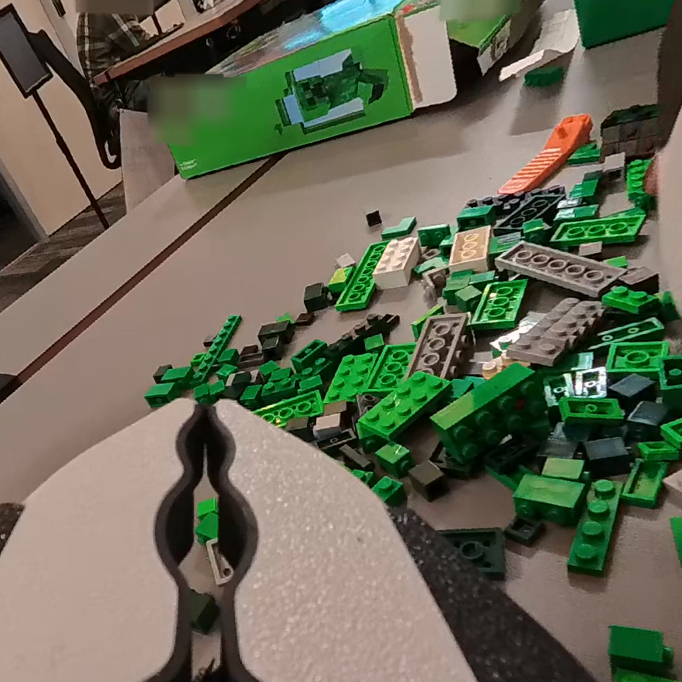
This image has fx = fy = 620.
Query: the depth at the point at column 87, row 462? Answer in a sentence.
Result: Its depth is about 0.097m.
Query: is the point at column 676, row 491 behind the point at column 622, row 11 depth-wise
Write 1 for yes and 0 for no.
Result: 0
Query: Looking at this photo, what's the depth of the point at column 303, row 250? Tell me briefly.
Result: Around 0.422m.
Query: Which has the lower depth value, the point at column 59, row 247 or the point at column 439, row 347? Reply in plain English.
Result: The point at column 439, row 347, by the look of it.
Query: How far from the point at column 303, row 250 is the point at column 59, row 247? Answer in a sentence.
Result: It comes to 3.829m.
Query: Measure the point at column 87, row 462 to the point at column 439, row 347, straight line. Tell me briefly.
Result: Around 0.185m.
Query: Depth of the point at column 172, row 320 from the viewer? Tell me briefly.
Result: Close to 0.401m.
